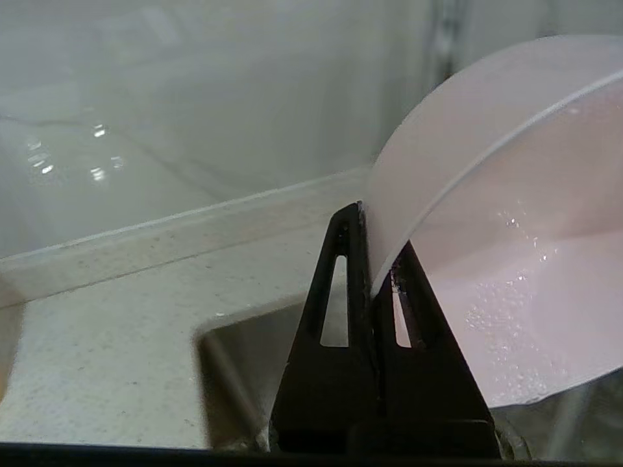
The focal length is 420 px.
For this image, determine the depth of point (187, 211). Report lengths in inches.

17.9 in

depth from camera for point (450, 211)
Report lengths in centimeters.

15.3 cm

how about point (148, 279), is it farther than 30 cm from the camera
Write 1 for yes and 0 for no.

1

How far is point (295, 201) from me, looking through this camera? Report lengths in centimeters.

47.3 cm

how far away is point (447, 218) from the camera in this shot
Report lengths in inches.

6.1 in

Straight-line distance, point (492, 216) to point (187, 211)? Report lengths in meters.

0.358 m

